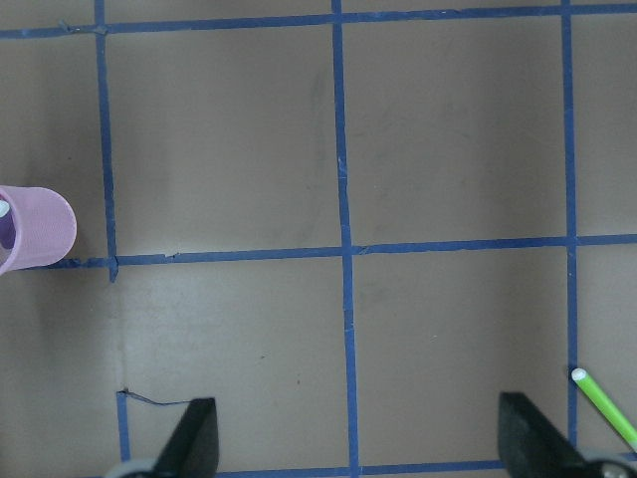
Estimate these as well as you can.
Work out how far the surface at (416,132) is from the camera's viewpoint. Tell me briefly.
=> The surface at (416,132) appears at a camera distance of 48.1 cm.
I want to know how far the surface at (480,101) is from the camera. Tell me briefly.
=> In camera coordinates, the surface at (480,101) has a depth of 48.0 cm.
the depth at the surface at (402,417)? Tell me briefly.
=> Seen from the camera, the surface at (402,417) lies at a depth of 49.9 cm.
Tell me how far into the scene the surface at (291,38) sits, measured from the camera. Tell me briefly.
=> From the lens, the surface at (291,38) is about 47.4 cm away.
Taking depth into account, what's the distance between the surface at (416,132) and the surface at (480,101)? Tell me briefly.
=> The distance separating the surface at (416,132) and the surface at (480,101) is roughly 7.4 cm.
